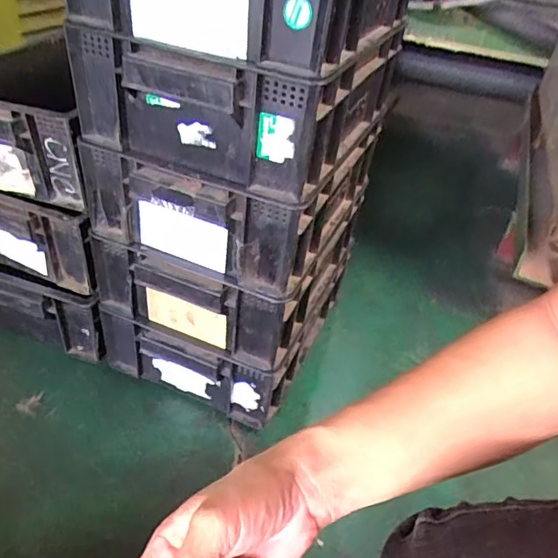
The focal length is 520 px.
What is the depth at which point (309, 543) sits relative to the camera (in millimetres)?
279

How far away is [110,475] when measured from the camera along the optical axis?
597 mm

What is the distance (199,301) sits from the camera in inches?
21.95

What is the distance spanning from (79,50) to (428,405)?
416 millimetres

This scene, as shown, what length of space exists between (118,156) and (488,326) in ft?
1.196

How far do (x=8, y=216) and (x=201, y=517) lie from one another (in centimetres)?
49.4

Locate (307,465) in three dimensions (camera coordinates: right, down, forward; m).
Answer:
(0.015, 0.103, 0.285)

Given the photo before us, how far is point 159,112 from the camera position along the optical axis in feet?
1.524

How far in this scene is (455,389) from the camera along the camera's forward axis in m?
0.312

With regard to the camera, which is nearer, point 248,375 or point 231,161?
point 231,161

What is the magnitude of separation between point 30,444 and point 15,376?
0.114 m

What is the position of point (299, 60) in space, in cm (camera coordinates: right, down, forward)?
(1.6, -16.6, 39.3)

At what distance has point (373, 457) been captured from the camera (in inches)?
11.52

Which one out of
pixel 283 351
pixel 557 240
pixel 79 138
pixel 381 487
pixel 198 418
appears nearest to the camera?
pixel 381 487

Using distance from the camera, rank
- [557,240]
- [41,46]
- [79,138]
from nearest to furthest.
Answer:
[79,138] < [41,46] < [557,240]

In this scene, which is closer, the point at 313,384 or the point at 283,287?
the point at 283,287

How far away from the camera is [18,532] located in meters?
0.536

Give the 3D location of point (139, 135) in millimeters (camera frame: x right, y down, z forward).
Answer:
(-131, -134, 483)

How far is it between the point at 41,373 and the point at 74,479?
0.172 meters

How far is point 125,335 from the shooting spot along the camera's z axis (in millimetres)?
674

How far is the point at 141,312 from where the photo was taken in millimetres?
619

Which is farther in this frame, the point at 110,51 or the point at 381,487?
the point at 110,51

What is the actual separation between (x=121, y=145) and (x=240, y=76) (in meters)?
0.149
